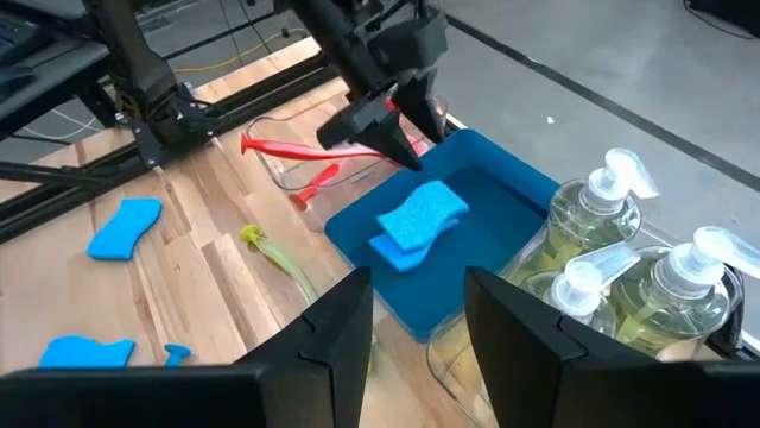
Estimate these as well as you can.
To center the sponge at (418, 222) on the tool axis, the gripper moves 2.8 centimetres to the right and 12.7 centimetres down.
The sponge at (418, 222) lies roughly 38.1 centimetres from the fingertips.
